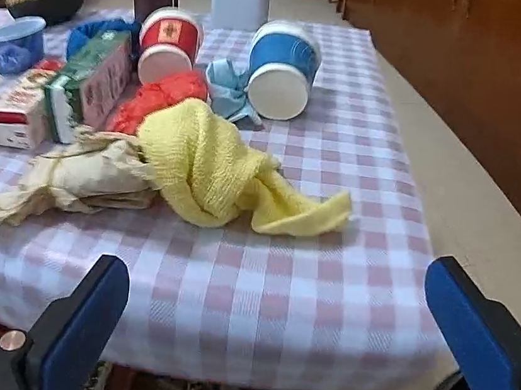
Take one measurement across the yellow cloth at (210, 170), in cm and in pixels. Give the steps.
Real size ≈ 12.1 cm
Opposite edges: (139, 126), (313, 235)
Apparent size = √((313 - 139)² + (235 - 126)²) = 205 px
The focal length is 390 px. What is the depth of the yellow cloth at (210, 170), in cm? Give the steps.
Depth = focal length × real size / apparent size = 390 × 12.1 / 205 = 23.0 cm
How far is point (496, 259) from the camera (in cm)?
81.4
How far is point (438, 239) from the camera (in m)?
0.86
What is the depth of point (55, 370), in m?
0.06
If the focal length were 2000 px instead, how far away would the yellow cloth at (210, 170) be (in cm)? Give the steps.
Depth = focal length × real size / apparent size = 2000 × 12.1 / 205 = 118.0 cm
